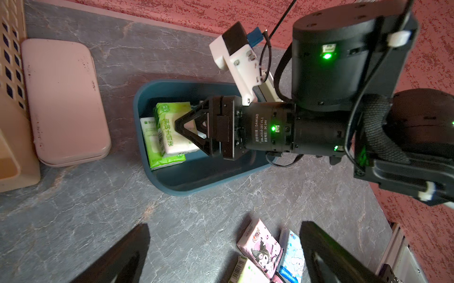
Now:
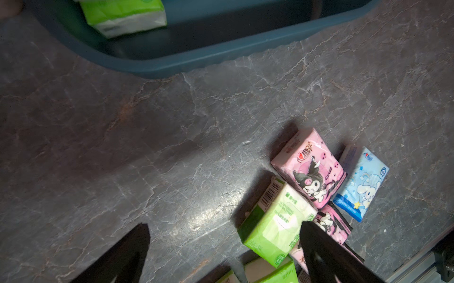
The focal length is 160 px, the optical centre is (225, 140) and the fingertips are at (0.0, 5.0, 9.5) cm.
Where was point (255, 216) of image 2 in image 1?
out of view
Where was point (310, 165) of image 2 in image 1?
[260, 244]
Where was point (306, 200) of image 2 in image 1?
[261, 272]
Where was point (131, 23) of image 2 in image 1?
[168, 165]
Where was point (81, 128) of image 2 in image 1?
[118, 224]
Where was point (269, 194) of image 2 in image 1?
[237, 269]
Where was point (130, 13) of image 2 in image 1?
[171, 162]
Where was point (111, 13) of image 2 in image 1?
[162, 162]
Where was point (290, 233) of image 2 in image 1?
out of view
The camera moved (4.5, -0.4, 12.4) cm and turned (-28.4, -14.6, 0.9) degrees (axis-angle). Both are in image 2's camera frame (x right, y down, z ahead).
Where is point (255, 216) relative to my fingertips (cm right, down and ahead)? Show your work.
Same point in image 1: out of view, so can't triangulate
Estimated depth: about 16.9 cm
Right of the camera: about 3.2 cm
Down from the camera: about 7.6 cm
Offset = (right, down, depth) - fingertips = (3.2, 7.6, 16.9) - (0.0, 5.0, 9.5) = (3.2, 2.6, 7.4) cm
If I closed now, would that point be between the fingertips? no
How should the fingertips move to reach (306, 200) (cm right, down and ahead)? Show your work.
Same point in image 1: (261, 272)
Lens distortion: small, but non-square pixels can throw off triangulation
Estimated depth: about 16.9 cm
Right of the camera: about 8.6 cm
Down from the camera: about 6.0 cm
Offset = (right, down, depth) - fingertips = (8.6, 6.0, 16.9) - (0.0, 5.0, 9.5) = (8.6, 1.0, 7.4) cm
If I closed now, would that point be between the fingertips? no
